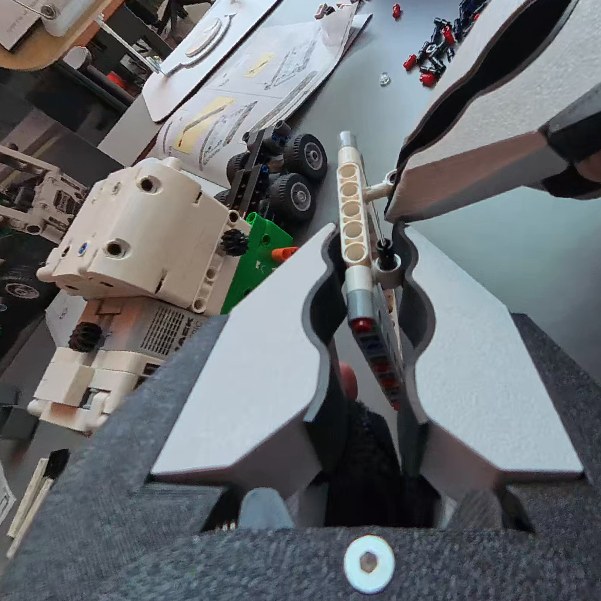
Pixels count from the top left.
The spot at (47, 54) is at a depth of 42.6cm.
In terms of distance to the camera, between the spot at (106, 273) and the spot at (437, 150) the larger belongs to the spot at (106, 273).
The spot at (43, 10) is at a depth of 39.9cm.
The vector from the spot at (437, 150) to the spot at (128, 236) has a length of 13.3cm.
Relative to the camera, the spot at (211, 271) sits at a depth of 21.1cm.
